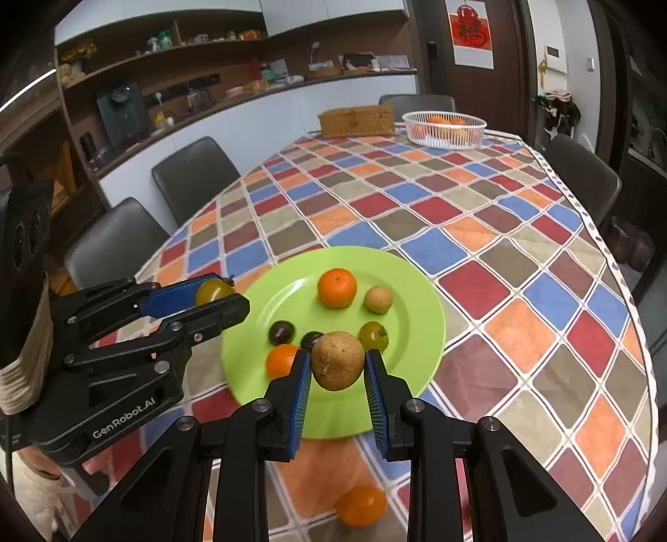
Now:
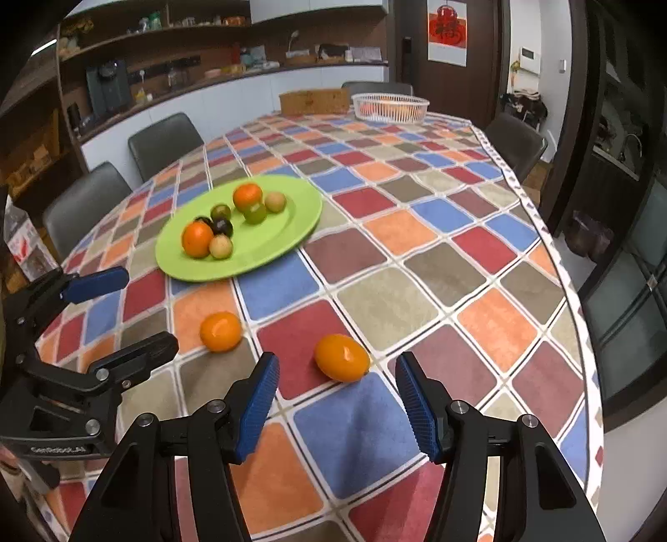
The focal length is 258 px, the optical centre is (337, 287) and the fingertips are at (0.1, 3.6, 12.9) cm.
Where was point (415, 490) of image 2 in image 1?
out of view
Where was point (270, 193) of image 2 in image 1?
[371, 287]
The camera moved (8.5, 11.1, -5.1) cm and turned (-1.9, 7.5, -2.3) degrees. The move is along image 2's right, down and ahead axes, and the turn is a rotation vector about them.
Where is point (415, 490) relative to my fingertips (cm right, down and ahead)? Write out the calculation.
Match in image 1: out of view, so can't triangulate
Depth ≈ 11.7 cm
Right of the camera ≈ 4.8 cm
Down from the camera ≈ 12.6 cm
Offset = (right, down, depth) - fingertips = (4.8, 12.6, 11.7) - (0.1, 3.6, 12.9) = (4.7, 9.0, -1.2) cm
Would the fingertips close on that exact spot? no
